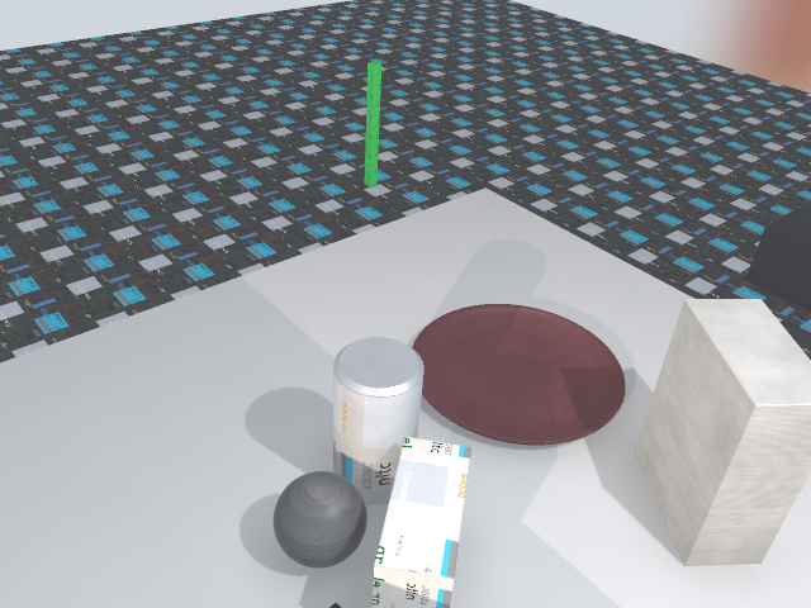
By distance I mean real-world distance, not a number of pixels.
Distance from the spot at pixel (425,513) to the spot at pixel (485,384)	24.5 centimeters
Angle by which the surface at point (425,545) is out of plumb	90 degrees
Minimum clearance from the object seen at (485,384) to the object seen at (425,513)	8.3 centimeters
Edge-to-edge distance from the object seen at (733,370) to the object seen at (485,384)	2.9 centimeters
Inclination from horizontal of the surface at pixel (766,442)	90 degrees
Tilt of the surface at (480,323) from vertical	73 degrees
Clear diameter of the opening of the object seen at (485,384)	19.9 centimeters
